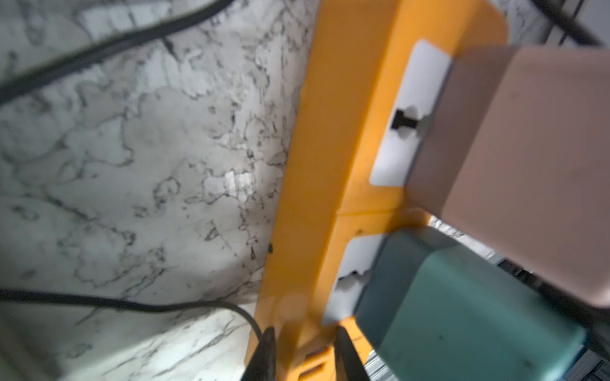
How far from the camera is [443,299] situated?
7.0 centimetres

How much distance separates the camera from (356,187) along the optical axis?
0.065m

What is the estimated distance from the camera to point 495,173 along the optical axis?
0.197 feet

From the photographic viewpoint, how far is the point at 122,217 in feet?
0.203

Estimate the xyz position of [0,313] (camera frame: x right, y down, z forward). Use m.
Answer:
(-0.070, 0.026, 0.055)

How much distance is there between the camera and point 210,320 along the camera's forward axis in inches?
3.64

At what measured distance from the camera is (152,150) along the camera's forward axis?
60 mm

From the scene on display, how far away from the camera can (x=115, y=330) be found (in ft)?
0.240

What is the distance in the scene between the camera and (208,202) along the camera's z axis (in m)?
0.073

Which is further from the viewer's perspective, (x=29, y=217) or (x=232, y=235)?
(x=232, y=235)

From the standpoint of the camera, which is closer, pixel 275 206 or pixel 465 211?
pixel 465 211

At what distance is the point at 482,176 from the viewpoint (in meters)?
0.062

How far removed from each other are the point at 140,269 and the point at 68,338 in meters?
0.025

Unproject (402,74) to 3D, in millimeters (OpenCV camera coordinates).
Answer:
(22, -25, 58)

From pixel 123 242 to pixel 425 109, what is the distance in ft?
0.281

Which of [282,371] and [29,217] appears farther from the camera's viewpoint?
[282,371]

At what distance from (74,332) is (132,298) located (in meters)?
0.015

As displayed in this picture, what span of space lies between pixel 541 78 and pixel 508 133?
0.037ft

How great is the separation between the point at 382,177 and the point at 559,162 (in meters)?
0.034

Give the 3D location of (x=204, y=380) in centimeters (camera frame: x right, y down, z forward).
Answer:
(-4.3, 7.6, 10.5)

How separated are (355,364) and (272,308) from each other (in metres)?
0.031
